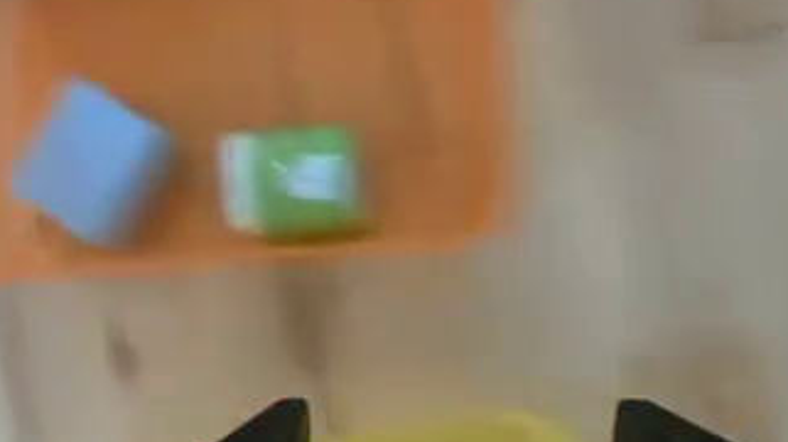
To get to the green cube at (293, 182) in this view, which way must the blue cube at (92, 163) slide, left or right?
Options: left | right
right
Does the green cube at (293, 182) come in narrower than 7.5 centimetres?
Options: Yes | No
Yes
